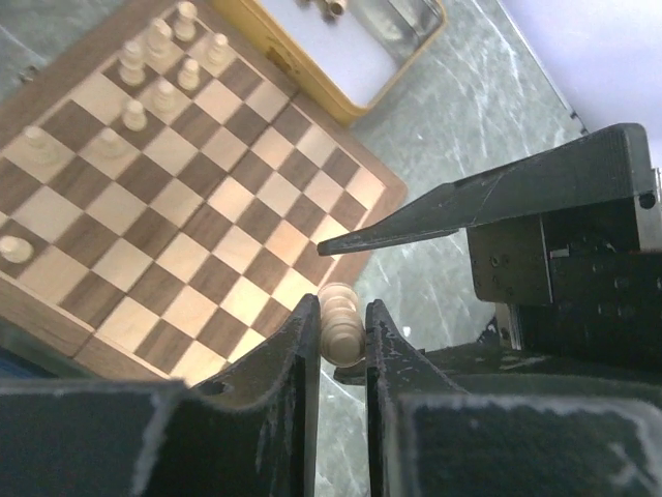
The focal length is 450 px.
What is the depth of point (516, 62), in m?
0.614
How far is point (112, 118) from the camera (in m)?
0.337
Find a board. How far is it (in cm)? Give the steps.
Location: (167, 228)
Opposite edges: (38, 337), (278, 71)
Size in the image = sqrt((278 - 38)^2 + (337 - 71)^2) = 358 px
Actual size: about 28.5 cm
Depth = focal length * actual size / size in the image = 450 * 28.5 / 358 = 35.8 cm
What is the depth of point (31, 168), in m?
0.307
